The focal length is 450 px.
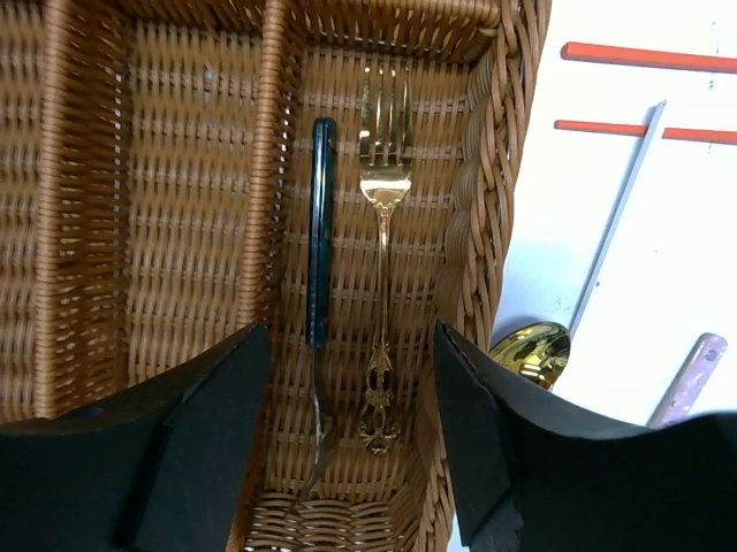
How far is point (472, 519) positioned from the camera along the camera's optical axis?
0.095 m

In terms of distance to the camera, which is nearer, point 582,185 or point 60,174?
point 60,174

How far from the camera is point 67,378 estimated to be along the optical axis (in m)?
0.213

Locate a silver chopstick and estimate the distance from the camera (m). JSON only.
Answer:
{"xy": [622, 207], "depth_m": 0.244}

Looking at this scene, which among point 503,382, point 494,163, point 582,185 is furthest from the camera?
point 582,185

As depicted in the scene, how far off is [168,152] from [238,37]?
0.224 ft

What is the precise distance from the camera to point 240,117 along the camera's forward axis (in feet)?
0.755

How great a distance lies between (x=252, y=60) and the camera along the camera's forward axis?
22.6 centimetres

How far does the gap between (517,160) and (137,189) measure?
0.191 meters

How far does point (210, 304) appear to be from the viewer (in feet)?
0.816

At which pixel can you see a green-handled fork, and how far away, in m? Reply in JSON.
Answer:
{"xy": [320, 242], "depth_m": 0.233}

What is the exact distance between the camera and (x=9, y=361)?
0.836 feet

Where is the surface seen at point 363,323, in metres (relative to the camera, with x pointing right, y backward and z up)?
(-0.003, -0.250, -0.023)

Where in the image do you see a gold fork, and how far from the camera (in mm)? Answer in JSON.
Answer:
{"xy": [382, 220], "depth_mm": 237}

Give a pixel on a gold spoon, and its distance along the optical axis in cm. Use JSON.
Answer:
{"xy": [532, 351], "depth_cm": 23.3}

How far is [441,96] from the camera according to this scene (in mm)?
228

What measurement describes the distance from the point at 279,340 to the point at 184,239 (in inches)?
2.95

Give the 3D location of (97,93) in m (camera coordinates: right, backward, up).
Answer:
(-0.125, -0.204, 0.087)

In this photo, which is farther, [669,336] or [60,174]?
[669,336]

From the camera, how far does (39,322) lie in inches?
7.77

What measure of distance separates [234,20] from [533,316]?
0.713 feet
